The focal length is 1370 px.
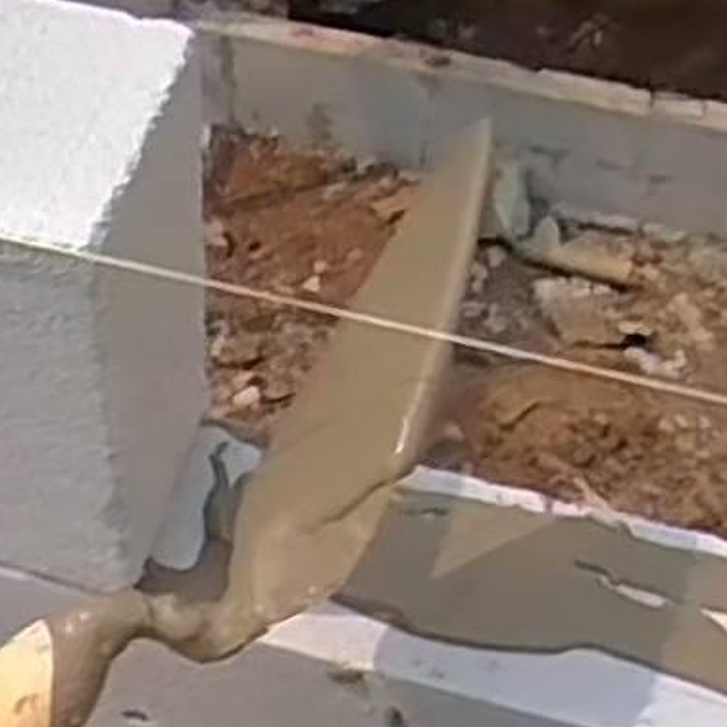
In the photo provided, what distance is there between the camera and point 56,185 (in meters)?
0.388

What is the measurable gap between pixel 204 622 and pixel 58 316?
0.327 feet

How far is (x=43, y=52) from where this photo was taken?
0.423m

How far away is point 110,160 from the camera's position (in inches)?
15.50

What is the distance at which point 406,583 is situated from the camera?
1.795ft

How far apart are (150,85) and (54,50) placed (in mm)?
35

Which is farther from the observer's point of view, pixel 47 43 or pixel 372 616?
pixel 372 616

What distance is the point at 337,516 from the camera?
0.389 metres

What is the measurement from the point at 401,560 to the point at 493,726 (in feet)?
0.241

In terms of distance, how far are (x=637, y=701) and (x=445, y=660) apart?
74 millimetres

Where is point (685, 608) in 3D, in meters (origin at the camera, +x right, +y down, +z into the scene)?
(0.128, 0.098, 0.551)

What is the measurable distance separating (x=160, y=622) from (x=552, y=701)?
0.628 feet

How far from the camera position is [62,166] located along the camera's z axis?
0.392m

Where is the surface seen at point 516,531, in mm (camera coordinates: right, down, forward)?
(62, 69, 562)

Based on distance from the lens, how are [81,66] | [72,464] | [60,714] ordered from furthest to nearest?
1. [72,464]
2. [81,66]
3. [60,714]

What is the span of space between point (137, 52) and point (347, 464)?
0.143 meters

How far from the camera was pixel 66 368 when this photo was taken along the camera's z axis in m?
0.418

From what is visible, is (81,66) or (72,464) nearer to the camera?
(81,66)

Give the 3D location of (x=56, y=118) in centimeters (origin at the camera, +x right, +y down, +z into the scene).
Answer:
(-9.1, -7.2, 40.4)

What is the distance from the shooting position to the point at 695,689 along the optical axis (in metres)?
0.531

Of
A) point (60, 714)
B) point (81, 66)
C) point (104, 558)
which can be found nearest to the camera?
point (60, 714)

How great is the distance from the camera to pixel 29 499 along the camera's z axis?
49.0 cm
